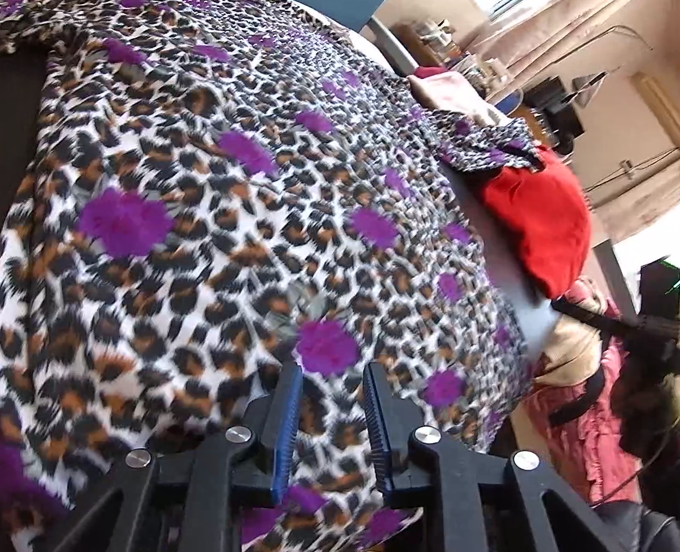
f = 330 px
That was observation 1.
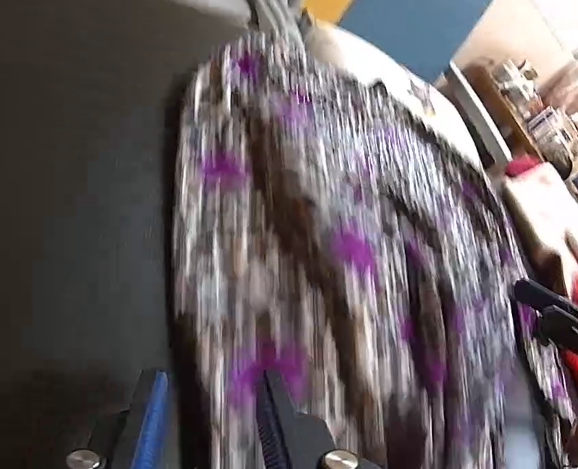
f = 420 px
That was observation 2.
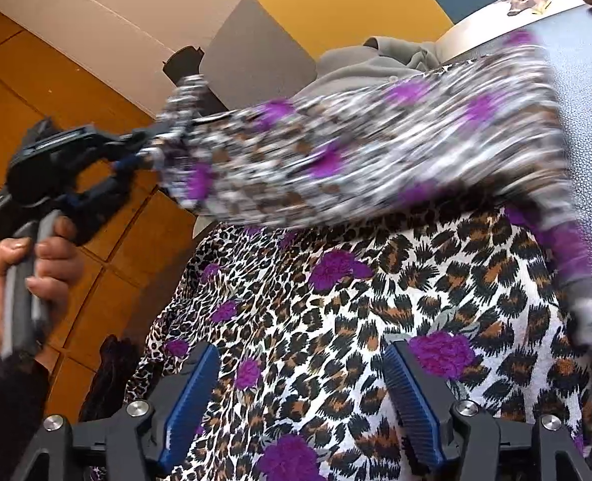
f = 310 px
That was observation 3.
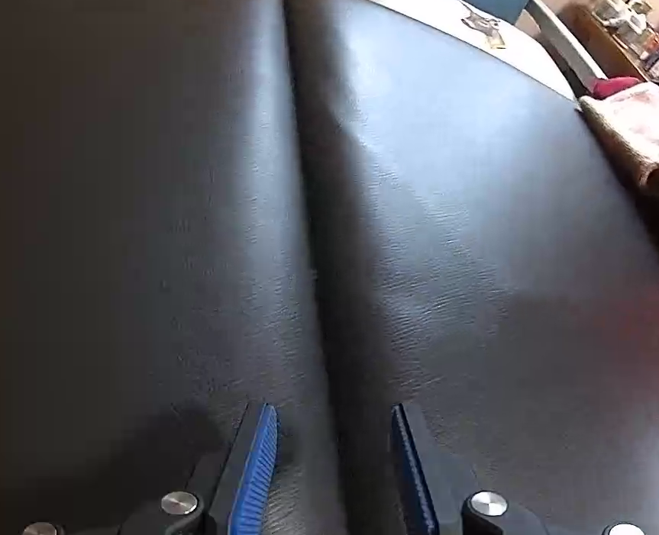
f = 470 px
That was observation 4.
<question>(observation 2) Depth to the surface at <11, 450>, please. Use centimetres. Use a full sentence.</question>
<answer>The surface at <11, 450> sits 11.3 cm from the camera.</answer>
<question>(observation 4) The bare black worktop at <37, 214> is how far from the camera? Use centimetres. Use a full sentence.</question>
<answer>The camera is separated from the bare black worktop at <37, 214> by 16.3 cm.</answer>
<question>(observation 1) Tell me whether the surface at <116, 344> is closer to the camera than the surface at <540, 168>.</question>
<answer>yes</answer>
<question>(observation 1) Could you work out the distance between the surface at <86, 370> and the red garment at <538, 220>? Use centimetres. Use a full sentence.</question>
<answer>Measured point to point, the surface at <86, 370> and the red garment at <538, 220> are 60.7 cm apart.</answer>
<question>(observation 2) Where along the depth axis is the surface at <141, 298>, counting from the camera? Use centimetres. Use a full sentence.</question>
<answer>Looking through the camera, the surface at <141, 298> is about 17.9 cm away.</answer>
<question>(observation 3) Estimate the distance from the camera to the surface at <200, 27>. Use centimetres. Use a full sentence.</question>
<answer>Relative to the camera, the surface at <200, 27> sits at a depth of 98.0 cm.</answer>
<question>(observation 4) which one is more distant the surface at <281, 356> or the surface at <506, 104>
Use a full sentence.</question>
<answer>Between the surface at <281, 356> and the surface at <506, 104>, the one lying at greater depth is the surface at <506, 104>.</answer>
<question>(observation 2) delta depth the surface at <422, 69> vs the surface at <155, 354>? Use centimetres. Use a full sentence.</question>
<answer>The surface at <422, 69> is more remote from the camera than the surface at <155, 354> by 88.6 cm.</answer>
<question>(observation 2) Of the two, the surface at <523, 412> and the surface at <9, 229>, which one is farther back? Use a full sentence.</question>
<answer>Between the surface at <523, 412> and the surface at <9, 229>, the greater distance from the camera belongs to the surface at <523, 412>.</answer>
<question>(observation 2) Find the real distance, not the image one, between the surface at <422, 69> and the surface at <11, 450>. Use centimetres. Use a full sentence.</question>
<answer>A string stretched from the surface at <422, 69> to the surface at <11, 450> would measure 117.3 cm.</answer>
